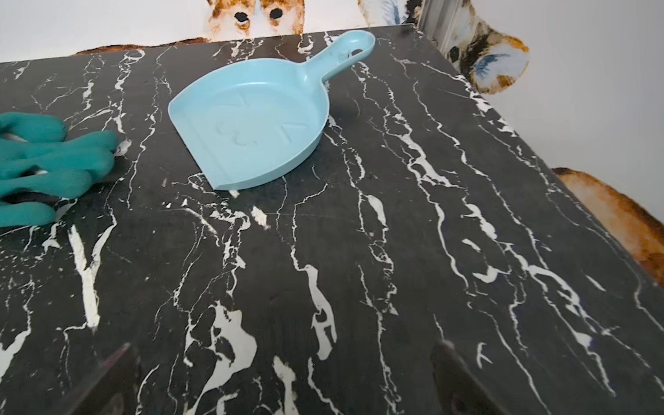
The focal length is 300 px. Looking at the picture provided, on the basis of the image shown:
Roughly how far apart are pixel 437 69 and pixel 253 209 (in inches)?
10.44

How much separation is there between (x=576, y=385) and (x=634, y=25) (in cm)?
25.3

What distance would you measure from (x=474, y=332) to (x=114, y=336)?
8.11 inches

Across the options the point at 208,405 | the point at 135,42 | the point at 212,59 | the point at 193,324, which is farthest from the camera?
the point at 135,42

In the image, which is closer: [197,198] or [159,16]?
[197,198]

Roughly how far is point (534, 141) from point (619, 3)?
0.12 m

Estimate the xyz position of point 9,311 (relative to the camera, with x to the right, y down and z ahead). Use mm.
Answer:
(-198, 60, 159)

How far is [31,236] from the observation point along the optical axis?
0.19m

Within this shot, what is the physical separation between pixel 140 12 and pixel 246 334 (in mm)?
400

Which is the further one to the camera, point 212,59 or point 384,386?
point 212,59

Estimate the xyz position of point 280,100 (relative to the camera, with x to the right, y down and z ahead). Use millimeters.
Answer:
(-53, -100, 288)

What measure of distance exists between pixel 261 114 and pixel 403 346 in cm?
21.2

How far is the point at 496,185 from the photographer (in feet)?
0.84

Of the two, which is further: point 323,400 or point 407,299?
point 407,299

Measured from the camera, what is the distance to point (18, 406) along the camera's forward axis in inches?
5.35

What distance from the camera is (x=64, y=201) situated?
8.08 inches

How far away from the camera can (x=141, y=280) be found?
0.18 metres

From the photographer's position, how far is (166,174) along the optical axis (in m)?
0.23

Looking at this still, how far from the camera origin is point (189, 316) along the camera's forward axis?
0.562 ft

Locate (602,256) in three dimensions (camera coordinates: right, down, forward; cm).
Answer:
(17.3, 2.8, 22.6)

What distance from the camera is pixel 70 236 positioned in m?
0.19

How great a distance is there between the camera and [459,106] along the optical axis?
312 mm

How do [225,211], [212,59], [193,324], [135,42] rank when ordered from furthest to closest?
[135,42] > [212,59] > [225,211] > [193,324]
